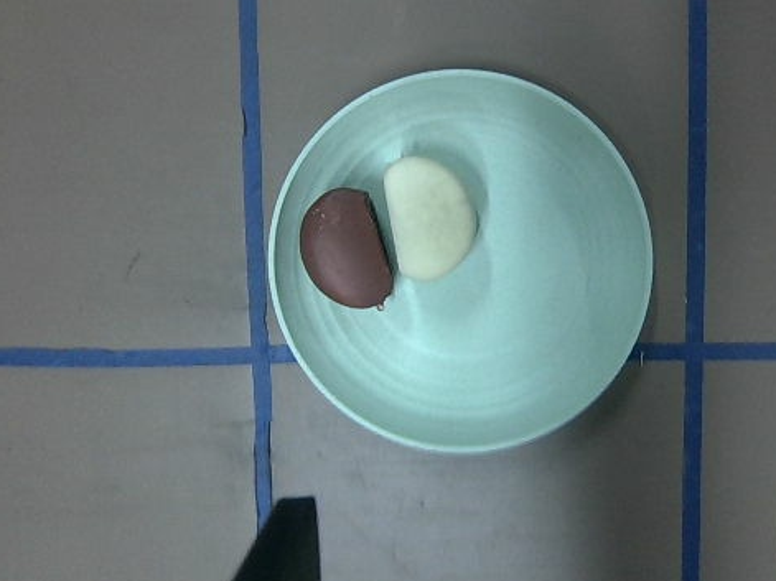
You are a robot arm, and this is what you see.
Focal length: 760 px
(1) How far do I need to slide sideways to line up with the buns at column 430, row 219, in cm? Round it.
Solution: left 4 centimeters
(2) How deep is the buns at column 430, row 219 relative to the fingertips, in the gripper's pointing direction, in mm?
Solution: 229 millimeters
